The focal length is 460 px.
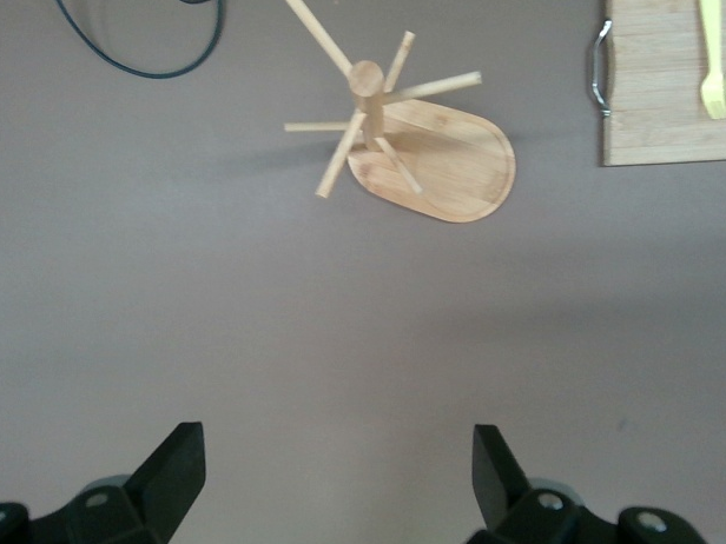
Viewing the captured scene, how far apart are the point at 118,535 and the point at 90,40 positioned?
0.692 m

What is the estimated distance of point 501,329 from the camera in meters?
0.623

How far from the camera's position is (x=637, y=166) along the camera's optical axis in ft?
1.935

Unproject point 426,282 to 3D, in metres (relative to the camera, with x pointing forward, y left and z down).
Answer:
(0.619, -0.085, 0.014)

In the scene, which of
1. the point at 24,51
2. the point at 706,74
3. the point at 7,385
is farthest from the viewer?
the point at 7,385

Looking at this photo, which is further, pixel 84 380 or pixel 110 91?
pixel 84 380

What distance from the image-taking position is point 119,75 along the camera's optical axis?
1.972 ft

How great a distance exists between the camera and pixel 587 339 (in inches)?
24.42

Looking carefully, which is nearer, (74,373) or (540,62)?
(540,62)

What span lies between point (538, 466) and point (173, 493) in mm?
638

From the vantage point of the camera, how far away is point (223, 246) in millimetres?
623

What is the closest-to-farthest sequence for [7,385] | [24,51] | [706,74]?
[706,74] < [24,51] < [7,385]

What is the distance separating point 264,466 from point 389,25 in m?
0.629

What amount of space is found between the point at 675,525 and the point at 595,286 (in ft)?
1.889

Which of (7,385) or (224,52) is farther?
(7,385)

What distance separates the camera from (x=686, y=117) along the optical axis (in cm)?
56.5

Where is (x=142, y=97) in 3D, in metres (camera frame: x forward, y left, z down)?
(0.603, 0.291, -0.231)

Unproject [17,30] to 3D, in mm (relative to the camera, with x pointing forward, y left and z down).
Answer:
(599, 449, -314)

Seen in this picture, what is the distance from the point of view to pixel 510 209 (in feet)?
1.978

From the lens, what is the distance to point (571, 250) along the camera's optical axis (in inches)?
23.87

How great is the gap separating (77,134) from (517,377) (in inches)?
26.92

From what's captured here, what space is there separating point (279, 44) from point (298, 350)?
406 mm

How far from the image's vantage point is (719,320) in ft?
2.003
